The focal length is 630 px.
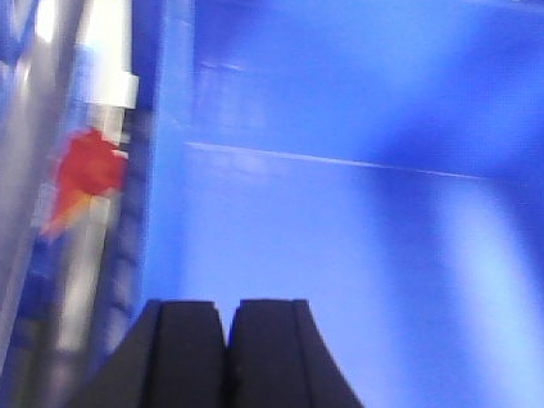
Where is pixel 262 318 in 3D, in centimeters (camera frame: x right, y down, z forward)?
(-0.2, 1.9, 10.8)

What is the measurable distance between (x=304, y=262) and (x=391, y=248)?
70 mm

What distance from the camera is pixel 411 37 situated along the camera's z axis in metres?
0.425

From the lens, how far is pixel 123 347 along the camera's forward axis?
0.331 feet

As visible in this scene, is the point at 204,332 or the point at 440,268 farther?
the point at 440,268

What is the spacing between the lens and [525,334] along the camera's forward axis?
18.15 inches

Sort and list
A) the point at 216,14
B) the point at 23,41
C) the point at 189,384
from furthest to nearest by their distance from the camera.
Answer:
the point at 23,41, the point at 216,14, the point at 189,384

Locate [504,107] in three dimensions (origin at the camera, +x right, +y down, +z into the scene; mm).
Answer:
(169, -71, 476)

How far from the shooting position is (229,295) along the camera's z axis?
416 mm

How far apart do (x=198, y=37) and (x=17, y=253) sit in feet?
0.605

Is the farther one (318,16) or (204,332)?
(318,16)

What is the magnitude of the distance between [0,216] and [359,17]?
0.894 feet

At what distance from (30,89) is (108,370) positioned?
0.455 m

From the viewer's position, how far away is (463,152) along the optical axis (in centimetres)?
51.0

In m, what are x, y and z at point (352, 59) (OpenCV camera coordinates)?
(0.055, -0.099, 0.433)

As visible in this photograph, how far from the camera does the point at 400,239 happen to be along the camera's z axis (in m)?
0.479

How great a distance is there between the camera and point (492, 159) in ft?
1.698

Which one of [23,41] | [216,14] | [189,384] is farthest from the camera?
[23,41]

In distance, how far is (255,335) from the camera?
0.104 meters

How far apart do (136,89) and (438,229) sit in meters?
0.260

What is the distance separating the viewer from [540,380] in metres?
0.443

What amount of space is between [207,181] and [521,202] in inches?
9.91
